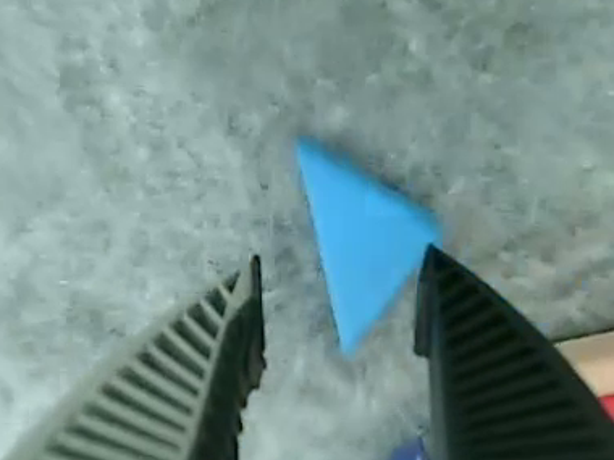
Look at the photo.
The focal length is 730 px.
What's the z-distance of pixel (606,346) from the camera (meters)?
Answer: Close to 0.158 meters.
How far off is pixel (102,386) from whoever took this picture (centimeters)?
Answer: About 9.7 centimeters.
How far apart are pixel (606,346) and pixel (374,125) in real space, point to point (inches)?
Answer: Around 2.8 inches, point to point.
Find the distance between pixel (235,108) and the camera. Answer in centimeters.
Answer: The camera is 14.3 centimeters from pixel (235,108).
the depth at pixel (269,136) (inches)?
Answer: 5.7 inches.
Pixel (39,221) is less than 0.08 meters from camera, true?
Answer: No
